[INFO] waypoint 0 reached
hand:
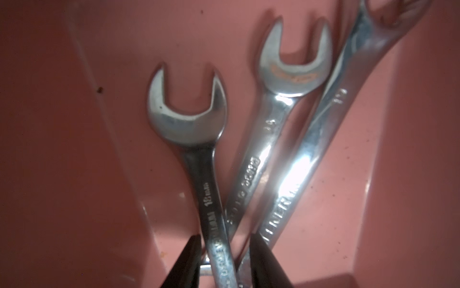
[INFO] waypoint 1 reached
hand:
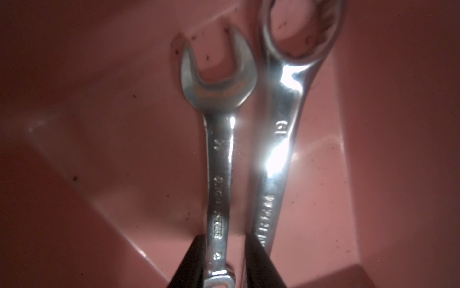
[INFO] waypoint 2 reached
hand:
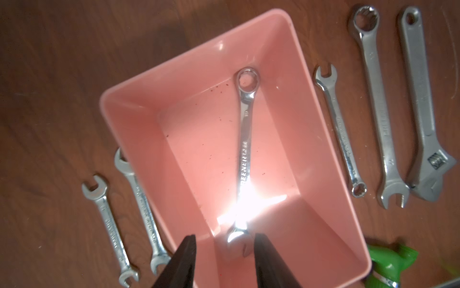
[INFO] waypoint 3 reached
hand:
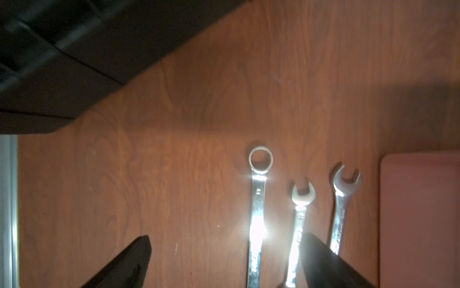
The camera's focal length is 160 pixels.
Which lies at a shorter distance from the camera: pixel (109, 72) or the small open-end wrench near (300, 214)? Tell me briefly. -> Pixel (109, 72) is nearer the lens.
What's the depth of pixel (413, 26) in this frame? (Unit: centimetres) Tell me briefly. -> 19.4 cm from the camera.
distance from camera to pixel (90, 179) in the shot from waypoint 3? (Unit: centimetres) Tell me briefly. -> I'd say 20.1 cm.
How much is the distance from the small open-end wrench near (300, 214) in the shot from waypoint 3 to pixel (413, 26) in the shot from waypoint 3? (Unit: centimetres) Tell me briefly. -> Somewhere around 25.3 cm.
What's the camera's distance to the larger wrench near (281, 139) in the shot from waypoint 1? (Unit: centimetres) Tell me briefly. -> The camera is 7.7 cm from the larger wrench near (281, 139) in the shot from waypoint 1.
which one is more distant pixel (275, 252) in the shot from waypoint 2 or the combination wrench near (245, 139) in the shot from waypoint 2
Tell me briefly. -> Looks like the combination wrench near (245, 139) in the shot from waypoint 2.
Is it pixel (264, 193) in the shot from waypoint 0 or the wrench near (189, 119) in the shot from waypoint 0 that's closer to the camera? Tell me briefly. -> Looks like the wrench near (189, 119) in the shot from waypoint 0.
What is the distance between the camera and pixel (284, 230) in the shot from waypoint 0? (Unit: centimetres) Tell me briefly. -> The depth is 10.6 cm.
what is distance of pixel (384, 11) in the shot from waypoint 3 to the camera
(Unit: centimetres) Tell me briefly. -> Roughly 19.3 cm from the viewpoint.
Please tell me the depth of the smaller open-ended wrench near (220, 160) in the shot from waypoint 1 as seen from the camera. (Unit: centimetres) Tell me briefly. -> Somewhere near 8.1 cm.
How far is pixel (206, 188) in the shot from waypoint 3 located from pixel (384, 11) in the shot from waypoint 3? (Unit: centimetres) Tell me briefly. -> roughly 29.7 cm
